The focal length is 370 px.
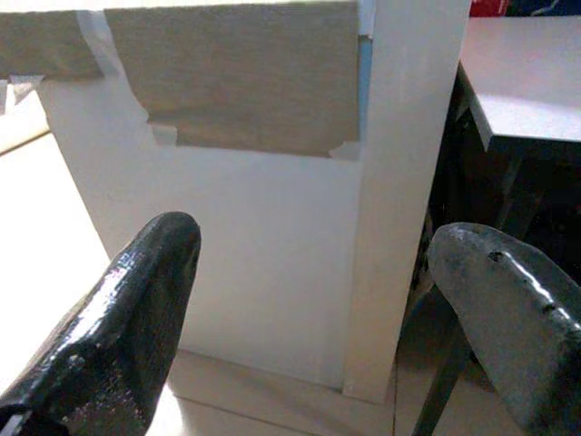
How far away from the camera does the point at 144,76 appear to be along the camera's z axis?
49.3 centimetres

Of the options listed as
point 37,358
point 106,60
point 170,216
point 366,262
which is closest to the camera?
point 37,358

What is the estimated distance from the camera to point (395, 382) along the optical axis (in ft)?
2.784

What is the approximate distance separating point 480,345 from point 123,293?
0.076 meters

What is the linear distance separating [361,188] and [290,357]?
492 millimetres

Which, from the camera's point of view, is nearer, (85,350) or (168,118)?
(85,350)

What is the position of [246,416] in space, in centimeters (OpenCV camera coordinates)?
(-9.7, 44.4, 80.7)

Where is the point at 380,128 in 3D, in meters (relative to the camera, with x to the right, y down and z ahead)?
(0.111, -0.106, 0.449)

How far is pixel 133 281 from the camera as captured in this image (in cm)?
6.7

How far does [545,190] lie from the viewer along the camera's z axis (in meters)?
0.296

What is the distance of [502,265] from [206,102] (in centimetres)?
47.8

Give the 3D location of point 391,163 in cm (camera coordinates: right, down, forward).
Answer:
(13.0, -6.6, 47.2)

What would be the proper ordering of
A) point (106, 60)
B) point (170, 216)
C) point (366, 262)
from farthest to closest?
point (366, 262), point (106, 60), point (170, 216)

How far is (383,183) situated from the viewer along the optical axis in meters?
0.492

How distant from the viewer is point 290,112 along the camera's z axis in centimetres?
46.3

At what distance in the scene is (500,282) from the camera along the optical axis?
74mm

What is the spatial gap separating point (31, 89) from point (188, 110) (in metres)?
0.258

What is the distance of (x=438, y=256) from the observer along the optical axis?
0.099 metres

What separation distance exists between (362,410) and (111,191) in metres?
0.693

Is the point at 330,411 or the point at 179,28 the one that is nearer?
the point at 179,28

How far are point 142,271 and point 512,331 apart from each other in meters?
0.072

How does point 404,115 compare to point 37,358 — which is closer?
point 37,358

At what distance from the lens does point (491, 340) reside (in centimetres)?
7.8
